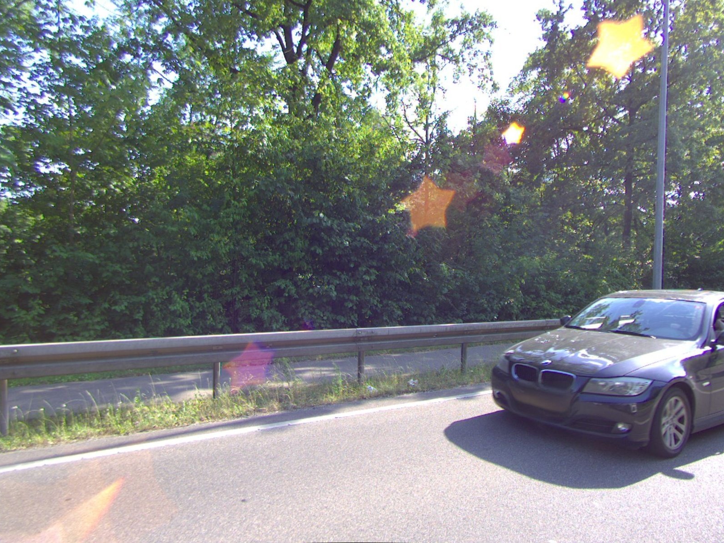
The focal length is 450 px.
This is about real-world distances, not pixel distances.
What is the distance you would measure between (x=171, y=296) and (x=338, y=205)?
3.92 metres

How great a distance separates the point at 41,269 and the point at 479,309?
10325 mm

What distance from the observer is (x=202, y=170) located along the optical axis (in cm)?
965

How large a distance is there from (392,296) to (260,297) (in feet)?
13.9

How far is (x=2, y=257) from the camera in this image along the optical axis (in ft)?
23.9

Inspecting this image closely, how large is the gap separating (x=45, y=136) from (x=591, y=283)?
15.3 metres

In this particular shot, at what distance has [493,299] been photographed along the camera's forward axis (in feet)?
40.9

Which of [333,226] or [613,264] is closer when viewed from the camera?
[333,226]

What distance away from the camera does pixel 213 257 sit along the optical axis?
340 inches

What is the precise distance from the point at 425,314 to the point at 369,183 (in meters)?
3.56

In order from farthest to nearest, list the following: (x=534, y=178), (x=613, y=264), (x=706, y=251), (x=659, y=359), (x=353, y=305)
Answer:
(x=706, y=251), (x=534, y=178), (x=613, y=264), (x=353, y=305), (x=659, y=359)

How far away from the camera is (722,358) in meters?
4.88

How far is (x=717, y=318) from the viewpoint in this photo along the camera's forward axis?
22.1 feet

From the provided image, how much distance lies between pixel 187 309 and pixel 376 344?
12.8 ft

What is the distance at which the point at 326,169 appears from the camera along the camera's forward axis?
9320 millimetres

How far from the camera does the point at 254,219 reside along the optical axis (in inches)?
356

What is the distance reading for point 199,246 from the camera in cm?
803

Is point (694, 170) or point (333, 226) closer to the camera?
point (333, 226)

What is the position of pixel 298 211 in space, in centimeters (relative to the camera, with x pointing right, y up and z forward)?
(-150, 138, 1056)

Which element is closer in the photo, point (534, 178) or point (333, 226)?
point (333, 226)

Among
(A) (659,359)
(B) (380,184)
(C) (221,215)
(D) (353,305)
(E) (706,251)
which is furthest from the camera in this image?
(E) (706,251)

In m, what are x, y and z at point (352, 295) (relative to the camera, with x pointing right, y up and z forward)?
(-0.21, -0.52, 10.09)

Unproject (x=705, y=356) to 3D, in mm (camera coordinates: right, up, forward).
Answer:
(3774, -898, 4908)
